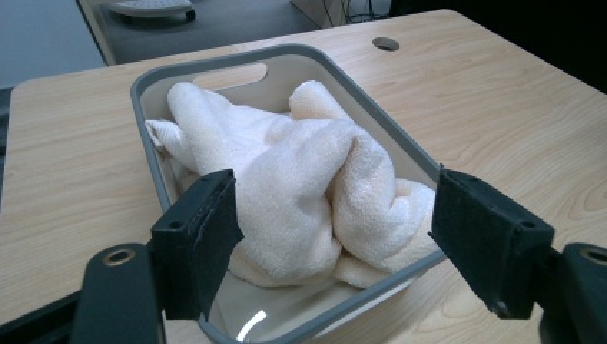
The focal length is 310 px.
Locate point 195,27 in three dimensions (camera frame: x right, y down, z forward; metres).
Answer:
(-0.600, -0.798, 1.710)

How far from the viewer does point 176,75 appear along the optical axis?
30.2cm

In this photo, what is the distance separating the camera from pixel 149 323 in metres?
0.049

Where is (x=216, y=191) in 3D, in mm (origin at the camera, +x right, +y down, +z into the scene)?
(-24, 5, 87)

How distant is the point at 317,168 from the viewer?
19.6 cm

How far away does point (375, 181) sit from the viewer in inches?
8.41

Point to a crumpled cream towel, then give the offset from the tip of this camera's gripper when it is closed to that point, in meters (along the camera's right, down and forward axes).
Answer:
[299,178], offset (-0.012, -0.004, 0.079)

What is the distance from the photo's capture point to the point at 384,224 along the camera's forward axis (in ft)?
0.668

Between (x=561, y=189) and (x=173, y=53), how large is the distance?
63.79 inches

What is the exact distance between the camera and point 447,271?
279 mm

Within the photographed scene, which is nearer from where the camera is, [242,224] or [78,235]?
[242,224]

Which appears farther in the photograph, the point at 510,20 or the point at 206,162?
the point at 510,20

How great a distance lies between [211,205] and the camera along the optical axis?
3.19 inches

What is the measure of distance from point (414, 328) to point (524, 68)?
0.511 metres

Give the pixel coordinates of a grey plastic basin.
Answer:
(214,60)

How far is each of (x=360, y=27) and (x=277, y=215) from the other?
506 mm

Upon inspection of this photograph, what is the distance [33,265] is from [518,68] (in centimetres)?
70.3

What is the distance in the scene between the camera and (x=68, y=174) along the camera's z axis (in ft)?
1.031

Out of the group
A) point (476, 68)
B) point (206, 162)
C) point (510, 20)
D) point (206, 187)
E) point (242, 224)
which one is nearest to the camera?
point (206, 187)
